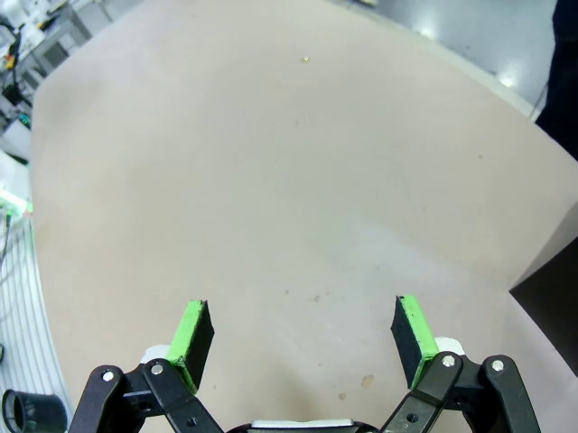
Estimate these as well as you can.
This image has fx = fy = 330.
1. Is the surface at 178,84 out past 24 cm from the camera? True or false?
True
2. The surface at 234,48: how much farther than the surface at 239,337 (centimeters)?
Roughly 18.6 cm
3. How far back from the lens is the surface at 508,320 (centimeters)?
Roughly 21.9 cm
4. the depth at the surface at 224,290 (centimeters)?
Roughly 29.2 cm
